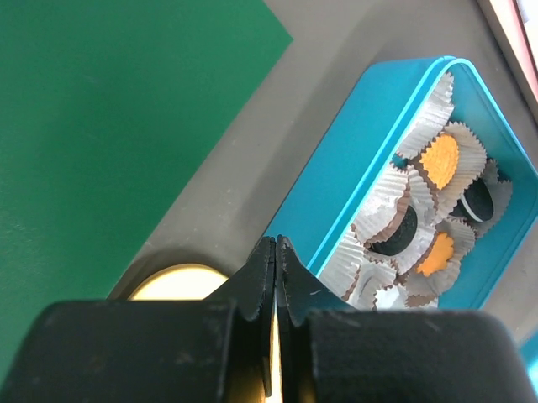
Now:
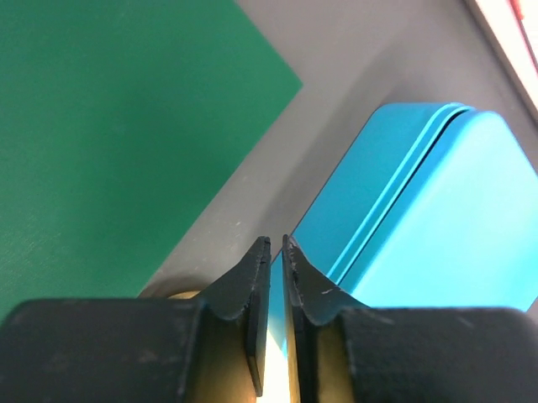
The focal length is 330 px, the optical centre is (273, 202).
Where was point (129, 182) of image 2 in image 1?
[112, 143]
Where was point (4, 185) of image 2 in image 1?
out of view
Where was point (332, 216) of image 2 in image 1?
[327, 178]
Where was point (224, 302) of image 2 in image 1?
on the gripper
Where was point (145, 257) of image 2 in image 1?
[134, 225]
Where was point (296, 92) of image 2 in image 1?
[286, 47]
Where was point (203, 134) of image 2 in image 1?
[190, 91]
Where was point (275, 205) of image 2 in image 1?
[266, 170]
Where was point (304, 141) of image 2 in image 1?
[295, 101]
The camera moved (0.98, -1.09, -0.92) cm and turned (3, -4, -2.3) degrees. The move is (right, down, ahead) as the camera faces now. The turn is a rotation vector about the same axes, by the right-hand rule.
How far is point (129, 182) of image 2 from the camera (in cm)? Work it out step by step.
In image 1: (112, 143)
Lens distortion: small
Without the rotation = (112, 143) rotated by (-3, 4, 2.3) degrees = (143, 156)
Disparity in y = 156 - 182 = -26 px
Pixels from centre = 156 - 202 = -46 px
Depth = (focal length × move down - pixels from centre × move ahead) / disparity = (330 × (-1.09) - (-46) × (-0.92)) / (-26) = (-359.7 - 42.32) / (-26) = -402.02 / (-26) = 15.5 cm
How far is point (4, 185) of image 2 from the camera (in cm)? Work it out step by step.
In image 1: out of view, so can't triangulate
Estimated depth ≈ 13.0 cm
